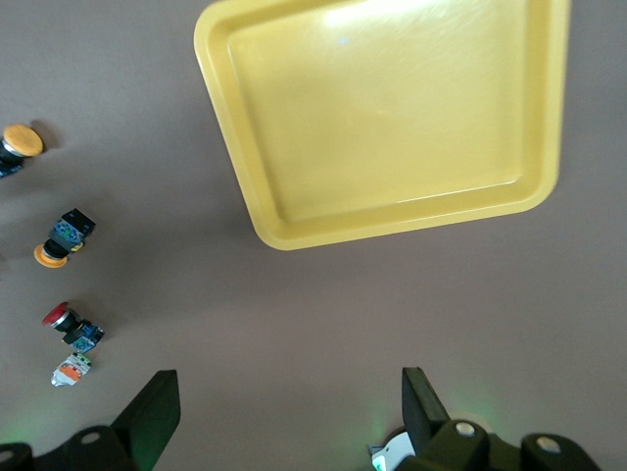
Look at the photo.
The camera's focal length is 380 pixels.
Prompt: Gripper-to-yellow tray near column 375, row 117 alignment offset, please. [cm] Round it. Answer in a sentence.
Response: Shift it 8 cm to the right and 16 cm up.

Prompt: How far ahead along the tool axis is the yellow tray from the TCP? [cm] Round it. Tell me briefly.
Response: 26 cm from the fingertips.

